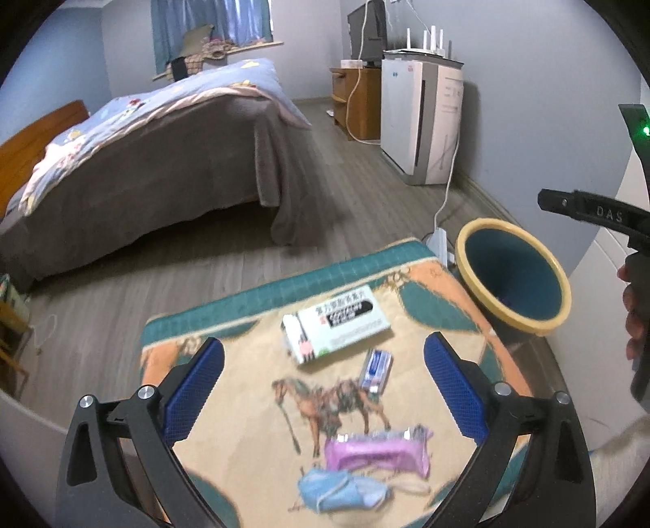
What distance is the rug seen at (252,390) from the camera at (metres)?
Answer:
0.277
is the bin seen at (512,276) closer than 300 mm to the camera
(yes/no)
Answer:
no
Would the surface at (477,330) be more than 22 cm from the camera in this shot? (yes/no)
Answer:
yes
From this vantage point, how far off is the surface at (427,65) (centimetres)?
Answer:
63.8
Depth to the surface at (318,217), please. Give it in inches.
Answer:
35.0
